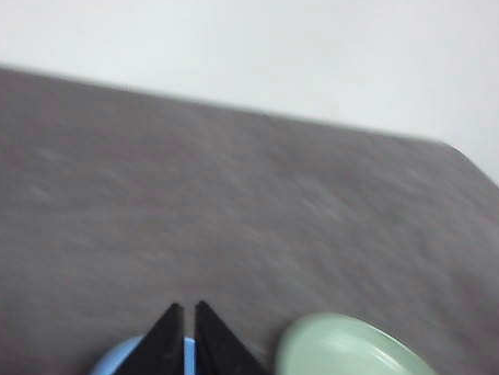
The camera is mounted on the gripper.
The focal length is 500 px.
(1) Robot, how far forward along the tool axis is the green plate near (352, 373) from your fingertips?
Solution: 29.8 centimetres
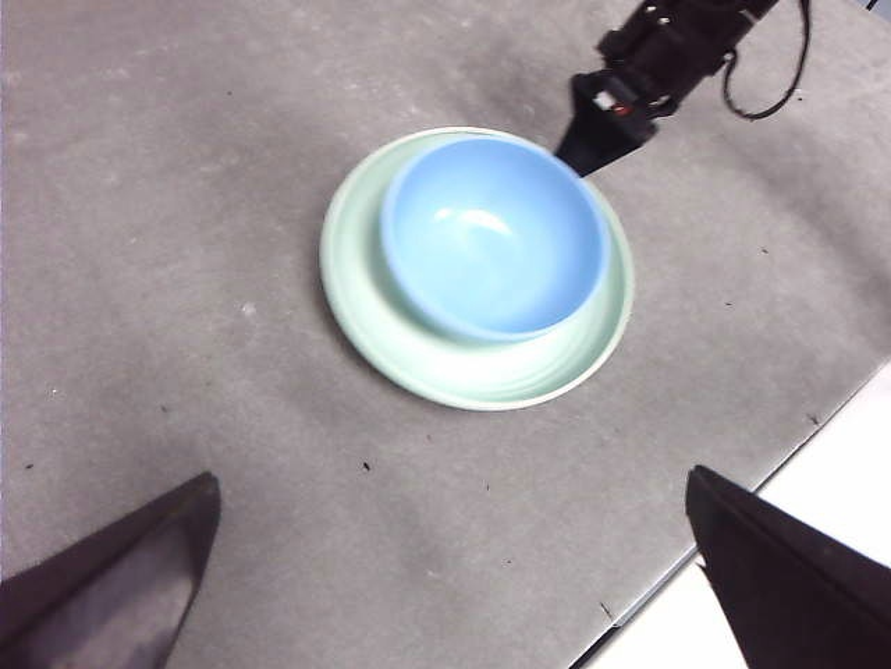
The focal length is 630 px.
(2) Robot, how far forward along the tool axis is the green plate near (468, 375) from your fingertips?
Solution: 26.2 centimetres
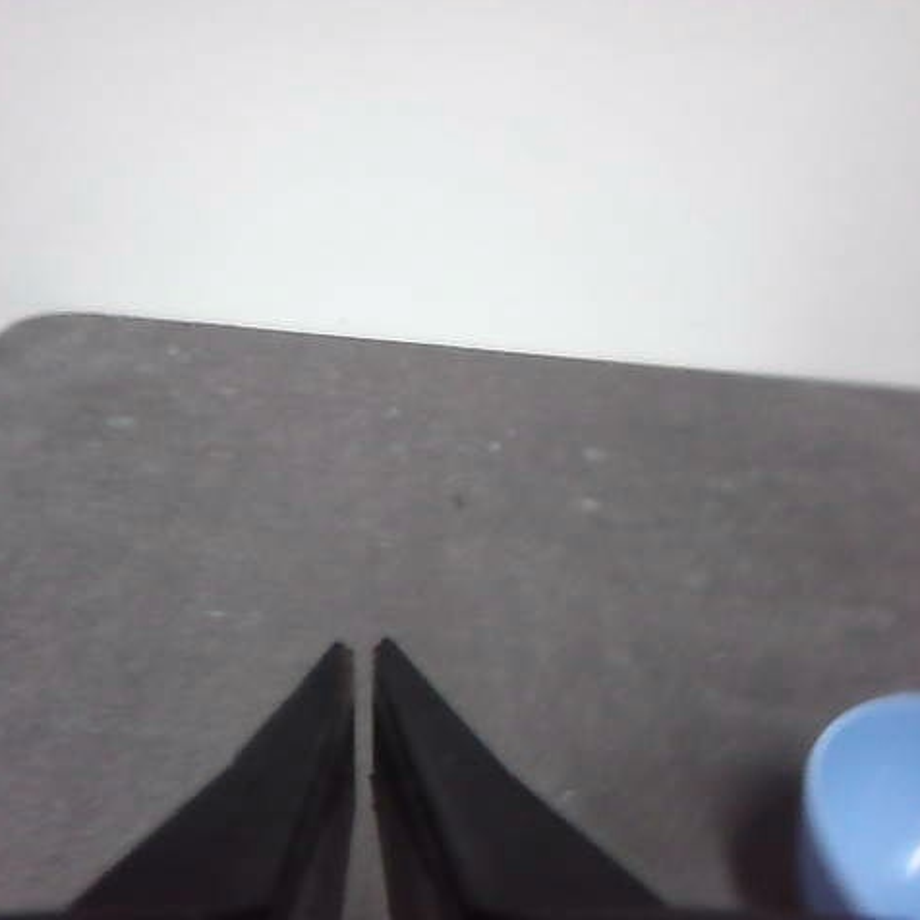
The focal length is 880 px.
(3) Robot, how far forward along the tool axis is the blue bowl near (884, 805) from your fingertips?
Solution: 11.7 centimetres
